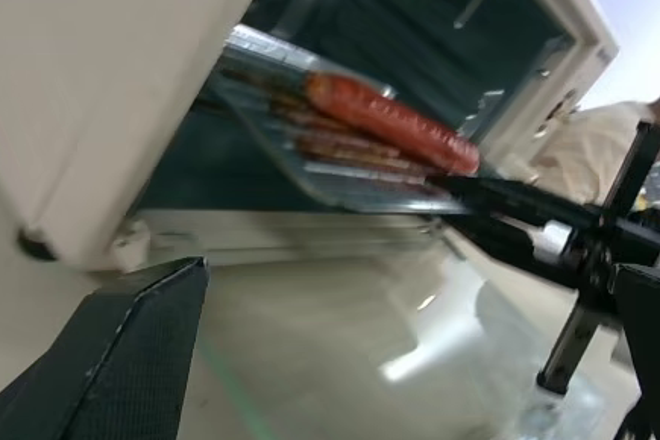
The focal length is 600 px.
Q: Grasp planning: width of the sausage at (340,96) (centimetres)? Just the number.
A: 1.8
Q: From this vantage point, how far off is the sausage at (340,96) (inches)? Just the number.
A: 9.6
